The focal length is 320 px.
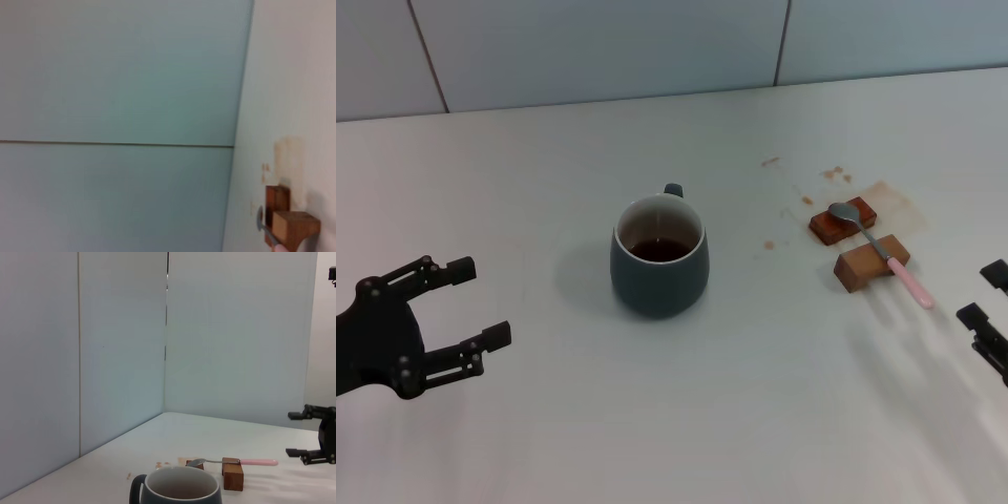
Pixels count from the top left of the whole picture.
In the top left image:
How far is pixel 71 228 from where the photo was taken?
58.6 cm

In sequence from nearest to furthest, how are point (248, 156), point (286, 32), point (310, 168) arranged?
point (310, 168)
point (286, 32)
point (248, 156)

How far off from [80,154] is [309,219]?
0.397m

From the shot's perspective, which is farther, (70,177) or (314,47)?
(70,177)

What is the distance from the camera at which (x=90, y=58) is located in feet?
1.707

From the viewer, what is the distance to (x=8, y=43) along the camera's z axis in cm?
51.1

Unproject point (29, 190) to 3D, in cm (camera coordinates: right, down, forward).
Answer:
(-25.0, 11.3, 56.5)

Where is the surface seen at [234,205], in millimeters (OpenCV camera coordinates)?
(107, 134, 540)

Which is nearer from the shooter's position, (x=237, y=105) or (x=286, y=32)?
(x=286, y=32)

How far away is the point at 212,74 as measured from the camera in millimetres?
530

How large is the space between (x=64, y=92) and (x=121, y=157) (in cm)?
14.5

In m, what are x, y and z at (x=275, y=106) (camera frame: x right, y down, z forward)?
(0.123, -0.024, 0.379)

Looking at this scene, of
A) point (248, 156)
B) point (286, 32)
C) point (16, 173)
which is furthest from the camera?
point (16, 173)

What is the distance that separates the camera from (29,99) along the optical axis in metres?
0.529

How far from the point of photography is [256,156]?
1.435ft

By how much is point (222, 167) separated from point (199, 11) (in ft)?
0.882

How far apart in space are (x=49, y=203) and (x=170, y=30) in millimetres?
367

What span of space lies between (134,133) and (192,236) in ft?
0.748

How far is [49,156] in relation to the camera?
1.811ft

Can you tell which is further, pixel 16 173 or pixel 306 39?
pixel 16 173

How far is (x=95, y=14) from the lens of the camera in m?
0.506

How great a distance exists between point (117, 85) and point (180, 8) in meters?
0.160

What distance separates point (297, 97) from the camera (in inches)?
12.55
